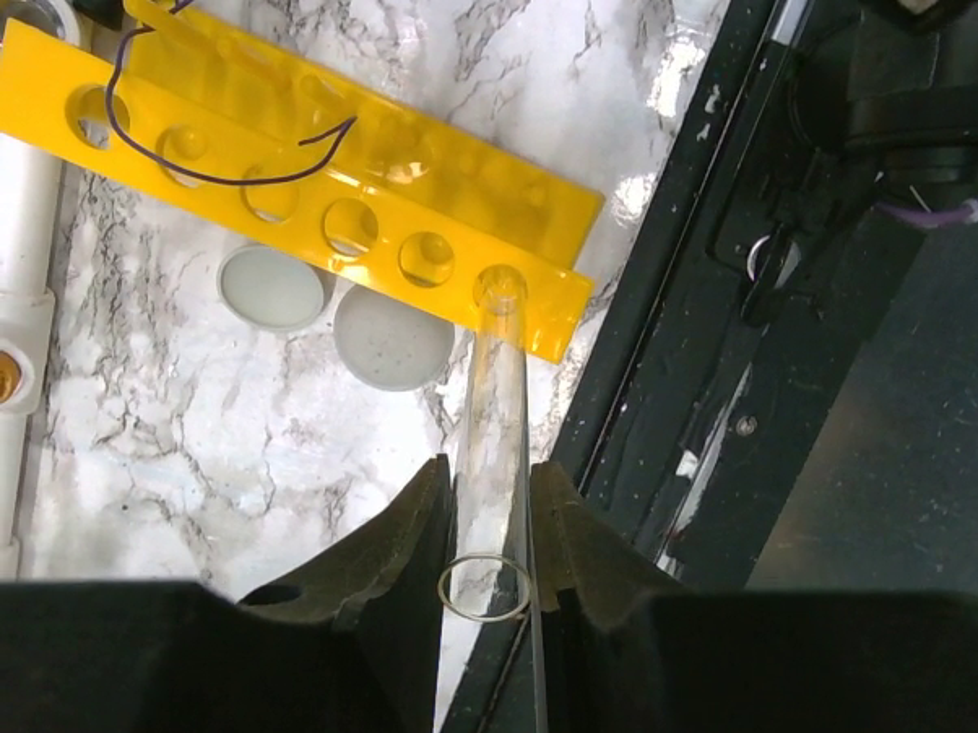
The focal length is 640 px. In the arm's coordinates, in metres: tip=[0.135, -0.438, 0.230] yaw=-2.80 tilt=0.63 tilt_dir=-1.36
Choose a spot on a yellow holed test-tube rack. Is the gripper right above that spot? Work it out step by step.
Yellow holed test-tube rack: pixel (213, 122)
Spot straight below the gripper: (496, 478)
Offset right in the image ≈ -0.095 m
Offset up in the image ≈ 0.096 m
Image right, in the arm's axes = (cos(yaw), sin(yaw)) = (cos(-2.80), sin(-2.80)) = (-0.942, -0.335)
Image up, in the arm's axes = (-sin(yaw), cos(yaw)) = (0.335, -0.942)
Move = offset right · image right + offset up · image up = -0.095 · (-0.942, -0.335) + 0.096 · (0.335, -0.942) = (0.122, -0.059) m
New position = tip + move = (0.135, -0.438) + (0.122, -0.059) = (0.257, -0.497) m
Length of the move = √(0.122² + (-0.059)²) = 0.136 m
Lined up (within 0.02 m)? 0.136 ≥ 0.02, so no
